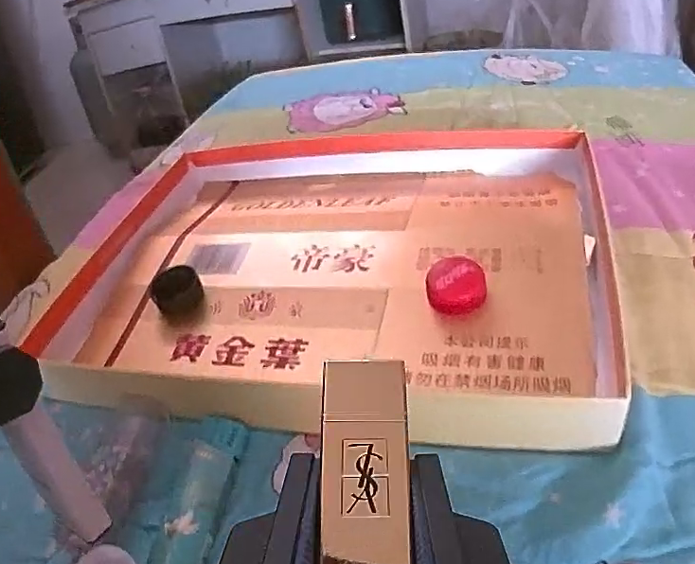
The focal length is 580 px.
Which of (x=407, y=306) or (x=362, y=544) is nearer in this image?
(x=362, y=544)

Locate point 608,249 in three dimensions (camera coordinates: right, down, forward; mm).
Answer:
(124, -17, 259)

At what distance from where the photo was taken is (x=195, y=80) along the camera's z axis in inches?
78.84

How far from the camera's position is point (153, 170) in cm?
51.5

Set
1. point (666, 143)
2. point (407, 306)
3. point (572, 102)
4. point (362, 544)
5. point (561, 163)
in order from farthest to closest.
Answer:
point (572, 102), point (666, 143), point (561, 163), point (407, 306), point (362, 544)

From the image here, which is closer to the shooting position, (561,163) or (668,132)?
(561,163)

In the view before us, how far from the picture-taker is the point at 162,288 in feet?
1.065

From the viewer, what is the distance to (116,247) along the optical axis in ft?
1.197

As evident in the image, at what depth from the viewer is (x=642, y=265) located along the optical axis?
0.949 feet

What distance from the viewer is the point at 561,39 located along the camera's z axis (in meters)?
1.306

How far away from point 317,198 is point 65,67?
2660mm

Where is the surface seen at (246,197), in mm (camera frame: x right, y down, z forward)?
(-74, -62, 422)

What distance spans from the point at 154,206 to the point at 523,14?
1.154 m

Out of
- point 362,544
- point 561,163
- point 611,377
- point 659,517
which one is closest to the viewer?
point 362,544

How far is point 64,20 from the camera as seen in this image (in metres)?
2.329

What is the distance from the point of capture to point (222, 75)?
211.1 centimetres

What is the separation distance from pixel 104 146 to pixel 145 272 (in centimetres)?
250.6

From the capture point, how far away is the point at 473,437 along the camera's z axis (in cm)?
21.7

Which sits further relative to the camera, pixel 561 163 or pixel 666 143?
pixel 666 143

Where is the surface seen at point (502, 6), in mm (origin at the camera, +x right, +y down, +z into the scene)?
(543, -998, 1881)

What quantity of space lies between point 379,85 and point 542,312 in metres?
0.388

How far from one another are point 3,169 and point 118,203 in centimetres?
11.0

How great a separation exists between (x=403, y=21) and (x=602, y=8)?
59.8 cm
